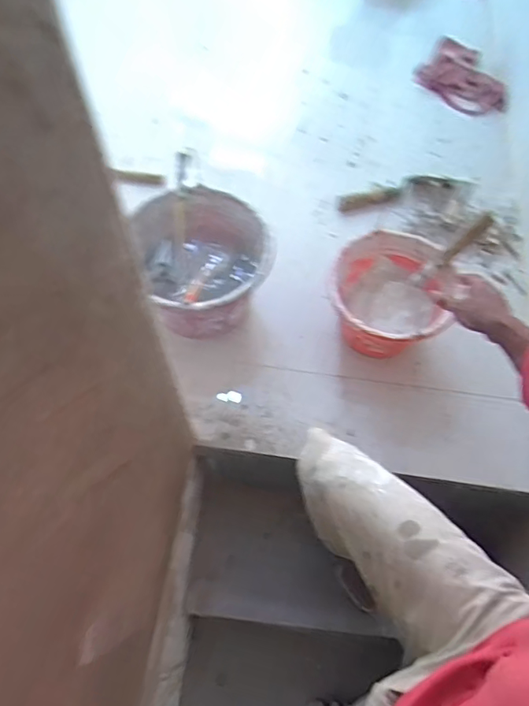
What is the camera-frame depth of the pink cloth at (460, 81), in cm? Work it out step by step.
Opposite edges: (430, 56), (505, 111)
Physical size across the view ≈ 28.5 cm
Apparent size = sqrt((505 - 430)^2 + (111 - 56)^2) = 93 px
Focal length ≈ 500 px
Depth = focal length * physical size / apparent size = 500 * 28.5 / 93 = 153.2 cm
